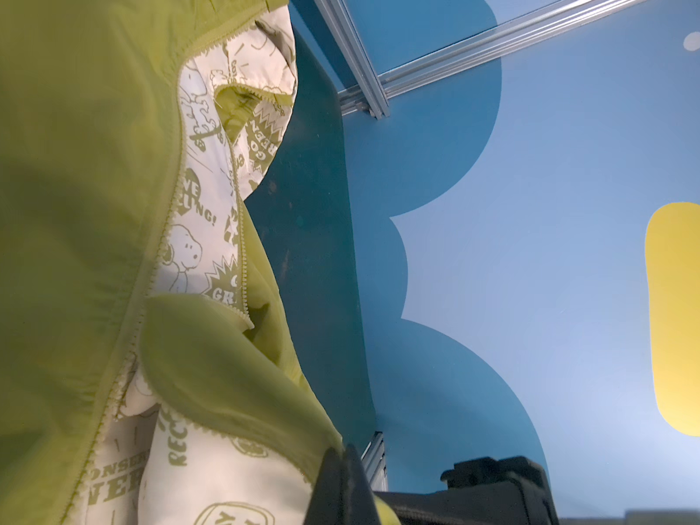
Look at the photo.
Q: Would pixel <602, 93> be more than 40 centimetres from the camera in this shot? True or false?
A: True
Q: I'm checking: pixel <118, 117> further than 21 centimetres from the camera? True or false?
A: False
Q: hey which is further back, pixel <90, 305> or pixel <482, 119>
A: Pixel <482, 119>
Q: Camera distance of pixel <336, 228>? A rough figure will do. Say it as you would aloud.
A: Fifty-five centimetres
